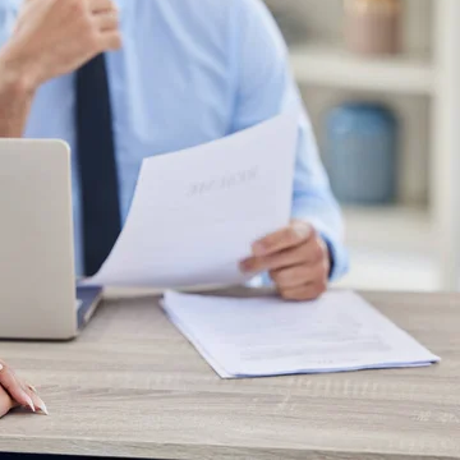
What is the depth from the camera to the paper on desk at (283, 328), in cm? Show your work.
Edges: (161, 302), (438, 360)
Actual size across the line of sight ≈ 29.1 cm
Size in the image = √((438 − 161)² + (360 − 302)²) = 283 px
Focal length ≈ 2070 px
Depth = focal length × actual size ÷ size in the image = 2070 × 29.1 ÷ 283 = 212.9 cm
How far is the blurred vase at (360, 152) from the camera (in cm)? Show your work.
Edges: (360, 101), (360, 204)
Actual size across the line of sight ≈ 17.5 cm
Size in the image = 204 − 101 = 103 px
Depth = focal length × actual size ÷ size in the image = 2070 × 17.5 ÷ 103 = 351.7 cm
